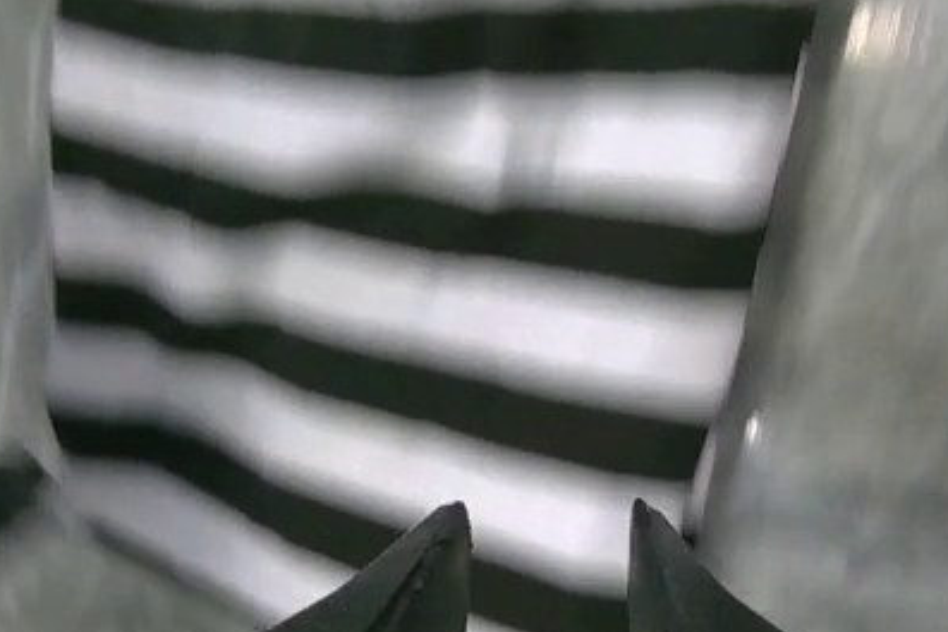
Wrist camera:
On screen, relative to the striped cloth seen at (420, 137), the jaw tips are lower.
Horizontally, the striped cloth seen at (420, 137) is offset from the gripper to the left.
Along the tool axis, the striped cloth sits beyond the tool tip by 8.9 cm.
